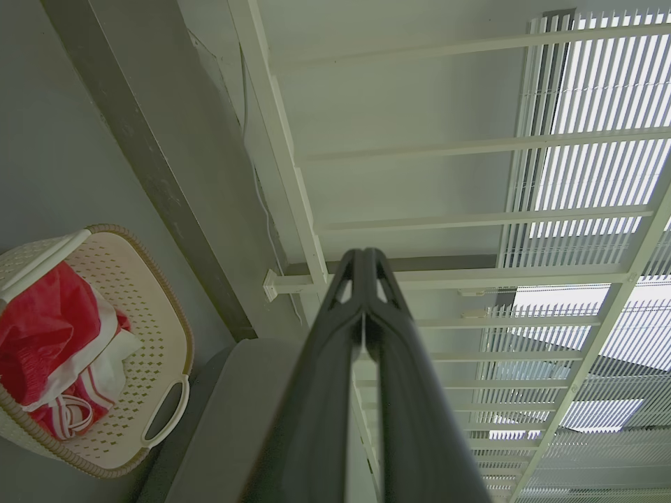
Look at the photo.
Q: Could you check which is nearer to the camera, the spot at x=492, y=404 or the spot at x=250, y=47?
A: spot at x=250, y=47
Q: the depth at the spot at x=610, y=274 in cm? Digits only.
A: 84.0
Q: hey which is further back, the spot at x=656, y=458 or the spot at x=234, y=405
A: spot at x=656, y=458
